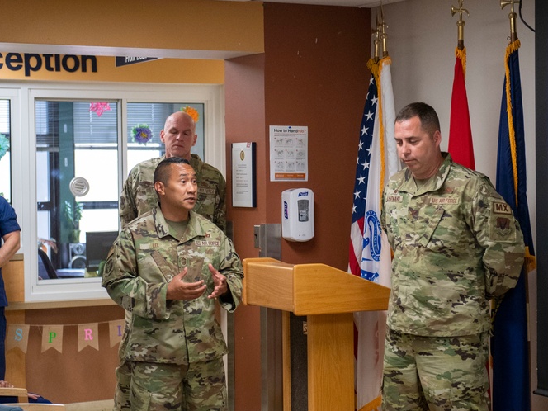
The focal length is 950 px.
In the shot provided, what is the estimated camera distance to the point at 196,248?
427 cm

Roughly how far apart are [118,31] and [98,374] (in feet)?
9.23

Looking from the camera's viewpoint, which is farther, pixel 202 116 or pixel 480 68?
pixel 202 116

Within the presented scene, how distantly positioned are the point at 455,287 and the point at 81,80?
11.9 ft

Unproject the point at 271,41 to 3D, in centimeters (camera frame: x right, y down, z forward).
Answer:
(-1, -91, 531)

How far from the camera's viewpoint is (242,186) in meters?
5.41

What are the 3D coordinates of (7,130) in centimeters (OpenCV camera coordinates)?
(-184, -52, 662)

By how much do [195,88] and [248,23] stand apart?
6.20 ft

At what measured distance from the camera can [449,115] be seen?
502cm

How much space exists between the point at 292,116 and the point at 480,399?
200 centimetres

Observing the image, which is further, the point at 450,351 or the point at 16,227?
the point at 16,227

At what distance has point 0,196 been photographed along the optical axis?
6.34m

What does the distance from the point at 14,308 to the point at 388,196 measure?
3.18 meters

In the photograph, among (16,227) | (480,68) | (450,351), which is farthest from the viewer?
(16,227)

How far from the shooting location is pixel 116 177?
22.8ft

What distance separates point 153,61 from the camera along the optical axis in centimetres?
693

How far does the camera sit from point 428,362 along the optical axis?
13.5 feet

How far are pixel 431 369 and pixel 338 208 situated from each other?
61.9 inches

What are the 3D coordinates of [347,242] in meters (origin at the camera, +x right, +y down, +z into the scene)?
(0.43, 0.21, 5.51)

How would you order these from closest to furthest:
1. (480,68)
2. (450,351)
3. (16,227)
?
(450,351), (480,68), (16,227)

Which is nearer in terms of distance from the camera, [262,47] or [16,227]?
[262,47]

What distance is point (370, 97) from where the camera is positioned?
515 cm

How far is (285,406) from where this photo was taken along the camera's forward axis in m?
4.68
